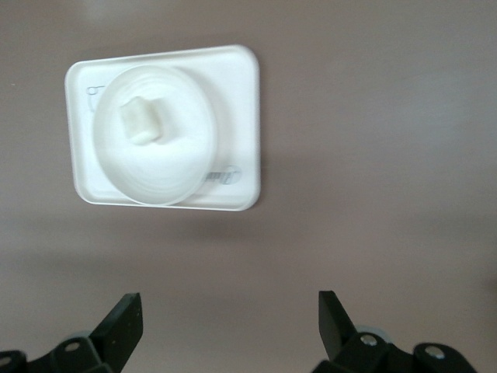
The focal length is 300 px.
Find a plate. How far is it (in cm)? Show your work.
Location: (163, 171)
Opposite edges: (154, 66), (154, 204)
Size in pixels = 204 - 66 = 138 px
Actual size ≈ 19.9 cm
Distance = focal length · actual size / size in pixels = 300 · 19.9 / 138 = 43.3 cm
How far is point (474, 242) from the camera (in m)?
0.36
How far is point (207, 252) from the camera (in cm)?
45.5
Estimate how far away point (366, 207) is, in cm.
38.7
